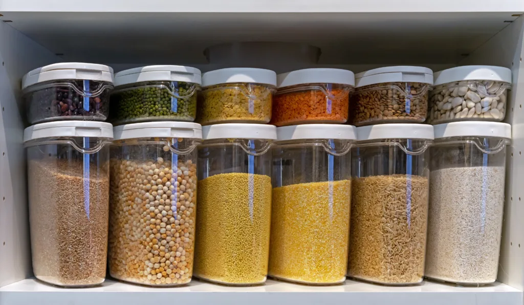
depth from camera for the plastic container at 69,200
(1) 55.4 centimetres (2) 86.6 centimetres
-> 2
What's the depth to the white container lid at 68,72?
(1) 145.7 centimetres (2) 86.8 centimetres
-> 2
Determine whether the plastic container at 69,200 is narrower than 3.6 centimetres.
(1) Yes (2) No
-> 2
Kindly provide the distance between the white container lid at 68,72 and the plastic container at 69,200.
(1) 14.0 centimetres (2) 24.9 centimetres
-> 1
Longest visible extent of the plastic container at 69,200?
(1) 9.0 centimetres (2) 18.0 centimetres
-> 2
